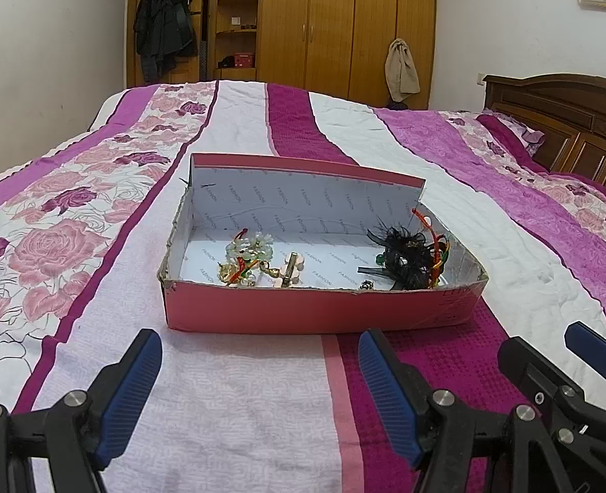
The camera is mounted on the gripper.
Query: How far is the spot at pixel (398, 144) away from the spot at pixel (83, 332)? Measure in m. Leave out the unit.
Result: 1.051
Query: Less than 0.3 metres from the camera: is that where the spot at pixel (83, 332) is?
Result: Yes
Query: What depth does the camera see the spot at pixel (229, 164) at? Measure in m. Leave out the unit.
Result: 0.307
